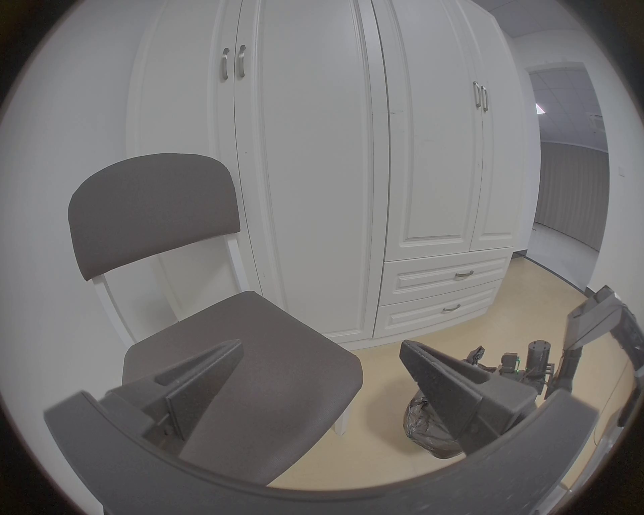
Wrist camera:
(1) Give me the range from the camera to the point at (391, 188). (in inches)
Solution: 17.8
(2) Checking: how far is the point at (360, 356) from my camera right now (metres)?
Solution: 0.701
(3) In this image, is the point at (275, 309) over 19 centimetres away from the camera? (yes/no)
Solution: Yes.
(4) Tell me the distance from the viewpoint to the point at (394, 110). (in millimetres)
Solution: 361
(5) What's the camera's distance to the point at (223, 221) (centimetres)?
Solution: 37.5
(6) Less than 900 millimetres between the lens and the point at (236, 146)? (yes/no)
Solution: Yes.
